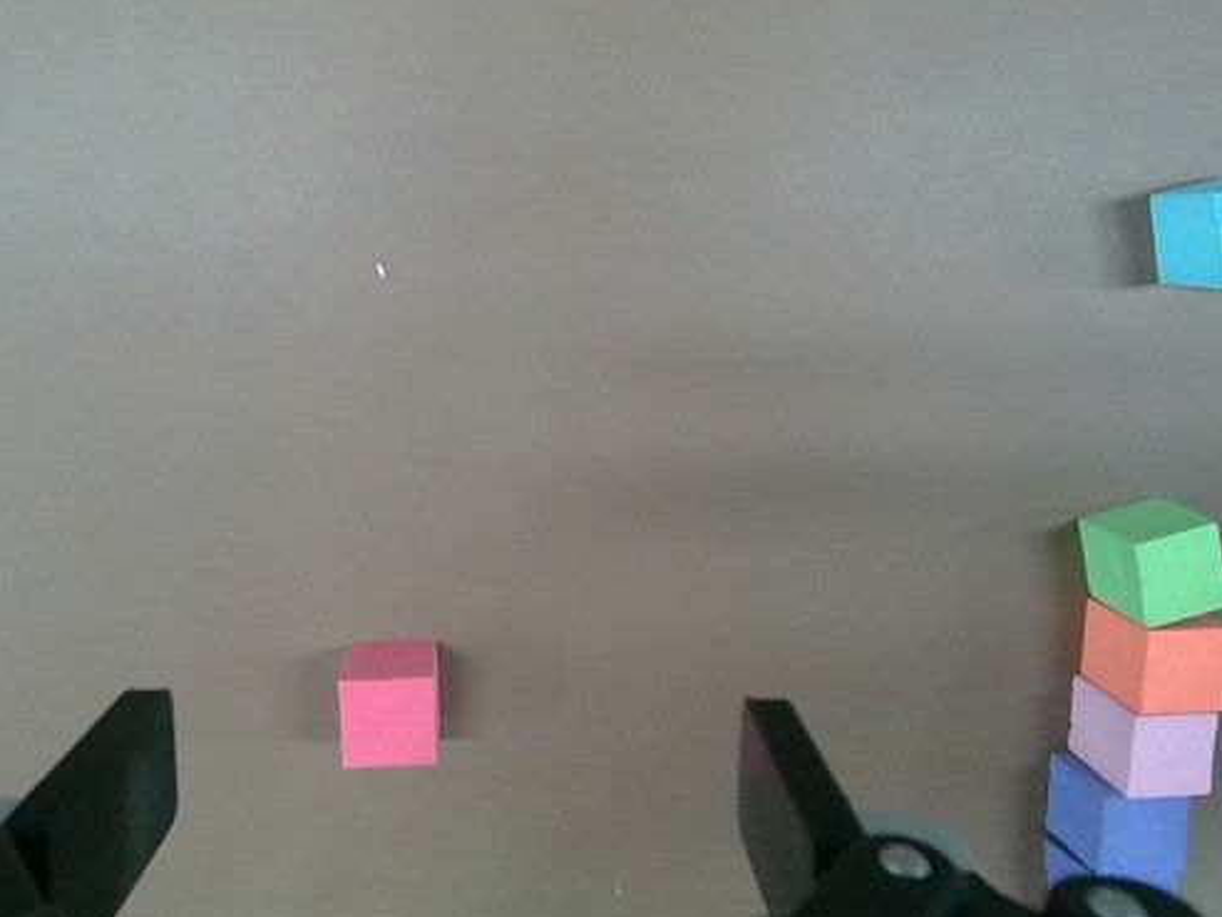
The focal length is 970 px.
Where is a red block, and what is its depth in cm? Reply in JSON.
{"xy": [388, 702], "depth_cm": 60.9}
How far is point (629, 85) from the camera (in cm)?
61.5
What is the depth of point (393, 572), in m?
0.65
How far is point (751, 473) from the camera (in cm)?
66.0
